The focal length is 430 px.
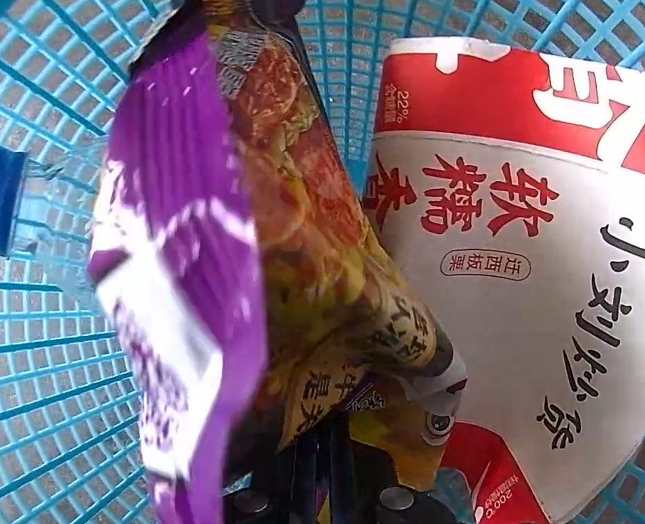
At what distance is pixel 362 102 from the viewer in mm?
191

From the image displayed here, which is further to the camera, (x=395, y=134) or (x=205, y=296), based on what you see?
(x=395, y=134)

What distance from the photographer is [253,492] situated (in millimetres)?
76

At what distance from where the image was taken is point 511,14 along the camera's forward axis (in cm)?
11.5

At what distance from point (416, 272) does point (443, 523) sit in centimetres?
8.1

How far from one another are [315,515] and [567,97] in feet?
0.434

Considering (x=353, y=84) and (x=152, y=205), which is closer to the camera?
(x=152, y=205)

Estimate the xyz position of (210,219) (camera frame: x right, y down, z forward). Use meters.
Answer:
(-0.012, -0.005, 0.044)

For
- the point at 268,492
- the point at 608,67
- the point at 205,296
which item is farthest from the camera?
the point at 608,67

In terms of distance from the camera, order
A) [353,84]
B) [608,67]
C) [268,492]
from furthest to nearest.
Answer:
[353,84]
[608,67]
[268,492]

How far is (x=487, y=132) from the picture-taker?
0.118 m

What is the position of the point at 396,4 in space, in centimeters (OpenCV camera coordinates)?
(2.6, -9.3, 13.2)

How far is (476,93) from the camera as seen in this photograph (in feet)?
0.382

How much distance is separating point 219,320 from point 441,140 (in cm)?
10.2

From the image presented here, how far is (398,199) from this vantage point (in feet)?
0.430

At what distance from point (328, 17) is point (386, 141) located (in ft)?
0.194

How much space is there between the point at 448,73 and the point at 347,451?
4.28 inches

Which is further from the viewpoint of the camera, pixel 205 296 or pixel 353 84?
pixel 353 84

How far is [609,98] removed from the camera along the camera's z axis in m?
0.102

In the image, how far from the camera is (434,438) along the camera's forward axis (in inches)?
4.14

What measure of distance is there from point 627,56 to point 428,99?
6.7 centimetres

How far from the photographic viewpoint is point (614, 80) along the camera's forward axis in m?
0.099

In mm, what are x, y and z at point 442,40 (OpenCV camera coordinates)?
(36, -69, 115)
